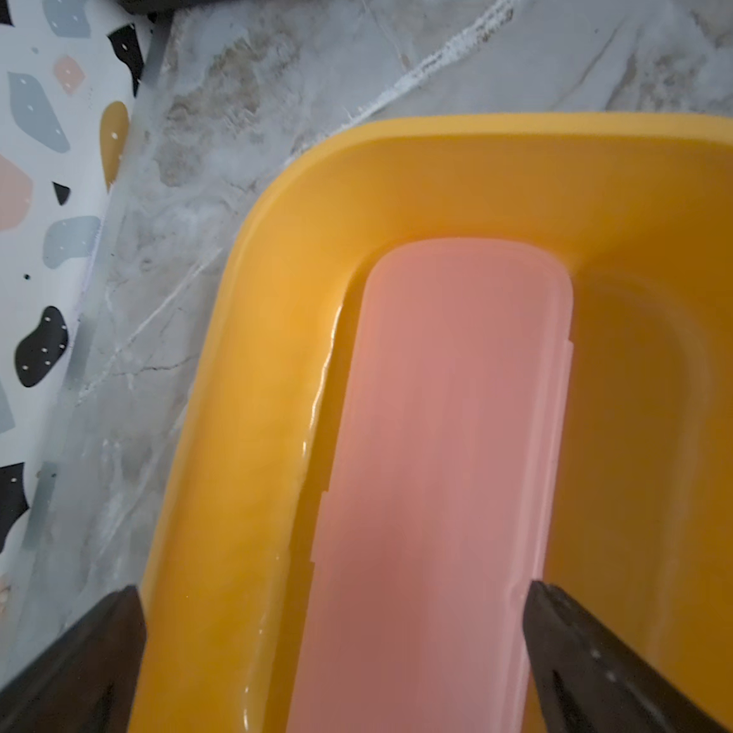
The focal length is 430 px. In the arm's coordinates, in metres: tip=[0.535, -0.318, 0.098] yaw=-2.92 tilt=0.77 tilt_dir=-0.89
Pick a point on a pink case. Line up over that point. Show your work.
Pink case: at (436, 504)
Where the gripper would land: (402, 555)
Error right in the image ≈ 0.012 m
Error up in the image ≈ 0.016 m
Image right, in the arm's axes = (cos(yaw), sin(yaw)) = (cos(-2.92), sin(-2.92)) = (-0.976, -0.220)
Image up, in the arm's axes = (-sin(yaw), cos(yaw)) = (0.220, -0.976)
Move = error right × image right + error up × image up = 0.012 × (-0.976, -0.220) + 0.016 × (0.220, -0.976) = (-0.008, -0.018) m
Goal = tip + move = (0.535, -0.318) + (-0.008, -0.018) = (0.527, -0.336) m
Distance to move = √((-0.008)² + (-0.018)²) = 0.01970 m
Already lined up (within 0.02 m)? 0.01970 < 0.02, so yes
